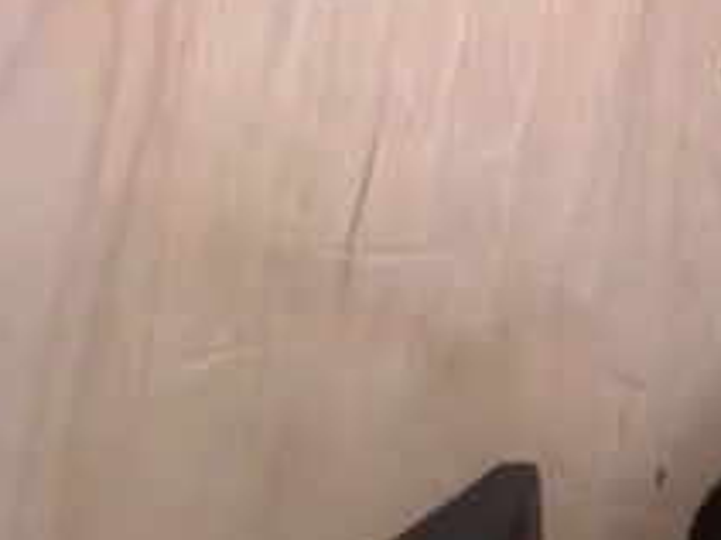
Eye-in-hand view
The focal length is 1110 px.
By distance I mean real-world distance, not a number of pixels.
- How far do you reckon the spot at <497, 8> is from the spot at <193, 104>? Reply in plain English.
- Estimated: 3.4 cm.
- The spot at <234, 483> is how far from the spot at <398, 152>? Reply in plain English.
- Approximately 3.9 cm.
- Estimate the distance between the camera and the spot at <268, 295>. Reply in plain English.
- Its depth is about 12.4 cm.
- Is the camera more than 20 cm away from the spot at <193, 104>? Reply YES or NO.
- NO
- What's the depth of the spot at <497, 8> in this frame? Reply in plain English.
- The camera is 12.6 cm from the spot at <497, 8>.
